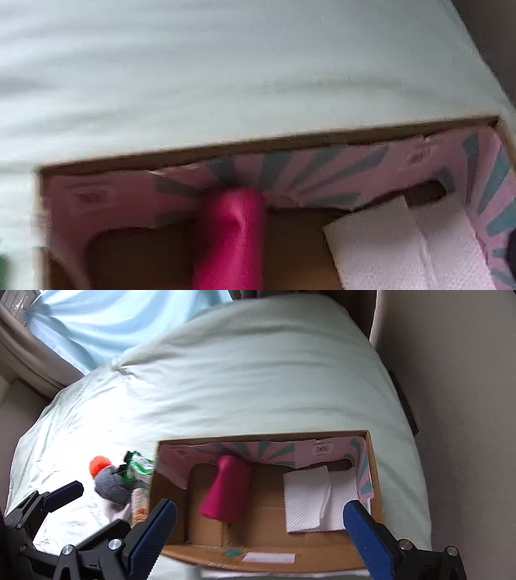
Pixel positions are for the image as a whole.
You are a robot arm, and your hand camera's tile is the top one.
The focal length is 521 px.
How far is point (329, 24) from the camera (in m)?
0.47
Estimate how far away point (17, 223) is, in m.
0.36
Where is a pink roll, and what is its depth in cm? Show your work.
Position in the image: (229, 283)
Edges: (193, 275), (263, 276)
Apparent span = √((263 − 193)² + (276 − 275)²) = 70 px
Actual span ≈ 4.1 cm
Depth = focal length × actual span ÷ apparent span = 521 × 4.1 ÷ 70 = 30.5 cm
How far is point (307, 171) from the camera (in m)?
0.33
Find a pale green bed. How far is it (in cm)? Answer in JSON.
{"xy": [182, 17], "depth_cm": 45.2}
